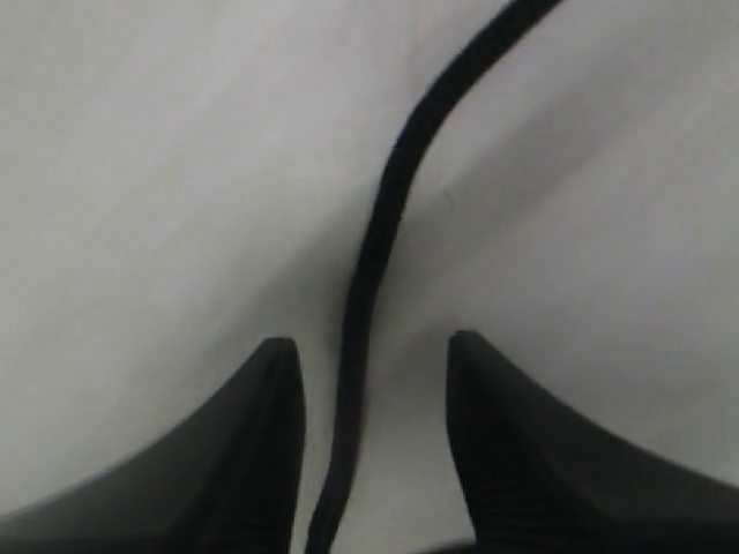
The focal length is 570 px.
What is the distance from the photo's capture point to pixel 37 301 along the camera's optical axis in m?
0.154

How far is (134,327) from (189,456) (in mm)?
88

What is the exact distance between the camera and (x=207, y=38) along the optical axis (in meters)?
0.125

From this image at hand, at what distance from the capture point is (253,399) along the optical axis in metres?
0.089

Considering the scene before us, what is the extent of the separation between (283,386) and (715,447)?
0.105m

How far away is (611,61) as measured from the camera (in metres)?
0.114

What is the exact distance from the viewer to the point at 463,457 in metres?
0.106

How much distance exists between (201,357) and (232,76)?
0.237 ft

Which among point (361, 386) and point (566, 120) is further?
point (361, 386)

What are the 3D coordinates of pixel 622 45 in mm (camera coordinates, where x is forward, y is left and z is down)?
(113, -50, -41)

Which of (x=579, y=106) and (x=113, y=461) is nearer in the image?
(x=579, y=106)

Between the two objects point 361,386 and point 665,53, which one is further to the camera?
point 361,386

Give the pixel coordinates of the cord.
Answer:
(381,231)

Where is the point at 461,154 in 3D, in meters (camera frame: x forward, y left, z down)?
(0.124, -0.021, -0.021)

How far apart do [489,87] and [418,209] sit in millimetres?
30

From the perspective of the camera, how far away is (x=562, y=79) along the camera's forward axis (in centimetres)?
11.7

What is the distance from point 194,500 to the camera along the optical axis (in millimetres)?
61

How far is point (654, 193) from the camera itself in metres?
0.120
